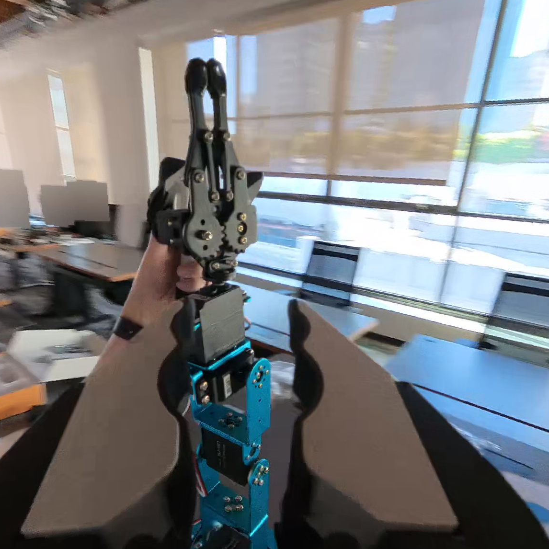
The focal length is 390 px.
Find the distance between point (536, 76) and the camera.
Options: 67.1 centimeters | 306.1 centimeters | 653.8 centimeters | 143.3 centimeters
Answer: 306.1 centimeters
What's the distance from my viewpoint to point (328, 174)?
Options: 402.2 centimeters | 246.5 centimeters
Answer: 402.2 centimeters
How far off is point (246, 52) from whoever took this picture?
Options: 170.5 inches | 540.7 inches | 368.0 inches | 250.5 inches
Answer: 170.5 inches
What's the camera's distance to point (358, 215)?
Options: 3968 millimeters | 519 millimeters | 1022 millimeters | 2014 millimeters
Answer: 3968 millimeters
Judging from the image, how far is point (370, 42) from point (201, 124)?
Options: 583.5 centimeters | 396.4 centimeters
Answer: 396.4 centimeters
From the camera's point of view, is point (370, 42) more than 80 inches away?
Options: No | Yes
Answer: Yes
